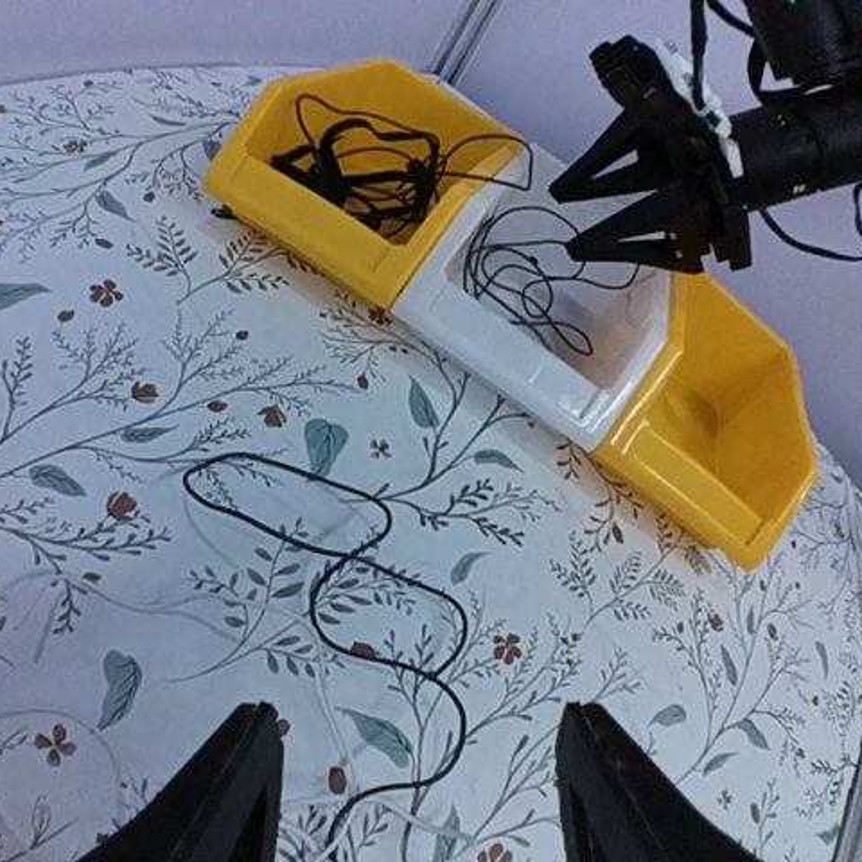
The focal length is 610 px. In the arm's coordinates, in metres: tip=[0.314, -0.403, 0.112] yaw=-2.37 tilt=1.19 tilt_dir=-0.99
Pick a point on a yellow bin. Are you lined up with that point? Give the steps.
Yellow bin: at (713, 440)
Where the gripper would land if lowered straight down: (272, 783)
Error right in the image ≈ 0.281 m
Error up in the image ≈ 0.232 m
Image right, in the arm's axes = (cos(yaw), sin(yaw)) = (cos(-2.37), sin(-2.37)) = (-0.717, -0.697)
Image up, in the arm's axes = (-sin(yaw), cos(yaw)) = (0.697, -0.717)
Move = error right · image right + error up · image up = 0.281 · (-0.717, -0.697) + 0.232 · (0.697, -0.717) = (-0.040, -0.362) m
Goal = tip + move = (0.314, -0.403) + (-0.040, -0.362) = (0.274, -0.765) m
Length of the move = √((-0.040)² + (-0.362)²) = 0.364 m
Lined up (within 0.02 m)? 0.364 ≥ 0.02, so no
